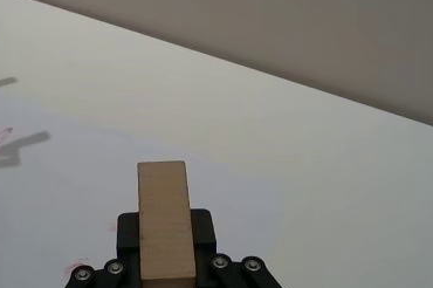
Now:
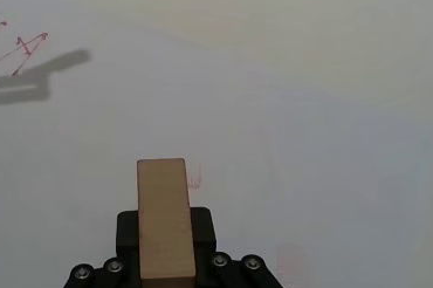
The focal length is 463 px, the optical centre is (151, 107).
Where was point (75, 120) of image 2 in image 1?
[37, 183]
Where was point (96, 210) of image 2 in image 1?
[50, 243]
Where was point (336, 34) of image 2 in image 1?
[227, 127]
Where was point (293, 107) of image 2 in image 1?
[193, 175]
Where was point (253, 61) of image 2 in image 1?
[167, 144]
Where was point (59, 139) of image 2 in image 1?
[24, 197]
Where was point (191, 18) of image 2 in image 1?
[125, 114]
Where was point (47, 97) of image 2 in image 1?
[17, 168]
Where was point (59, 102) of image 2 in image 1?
[25, 171]
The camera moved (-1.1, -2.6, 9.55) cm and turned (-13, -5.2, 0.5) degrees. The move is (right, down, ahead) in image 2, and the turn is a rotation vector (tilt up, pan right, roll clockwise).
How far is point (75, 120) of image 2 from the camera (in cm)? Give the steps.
Same point in image 1: (37, 183)
Lens distortion: small
With the camera's turn undone = (37, 183) rotated by (13, 5.2, -0.5) degrees = (82, 78)
Disparity in y = 78 - 120 = -42 px
Pixels from centre = 78 - 107 = -29 px
Depth = (focal length * move down - pixels from centre * move ahead) / disparity = (463 * (-2.6) - (-29) * 9.55) / (-42) = (-1203.8 - (-276.95)) / (-42) = -926.85 / (-42) = 22.1 cm
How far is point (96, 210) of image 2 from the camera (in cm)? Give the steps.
Same point in image 1: (50, 243)
Lens distortion: small
With the camera's turn undone = (50, 243) rotated by (13, 5.2, -0.5) degrees = (97, 134)
Disparity in y = 134 - 210 = -76 px
Pixels from centre = 134 - 107 = 27 px
Depth = (focal length * move down - pixels from centre * move ahead) / disparity = (463 * (-2.6) - 27 * 9.55) / (-76) = (-1203.8 - 257.85) / (-76) = -1461.65 / (-76) = 19.2 cm
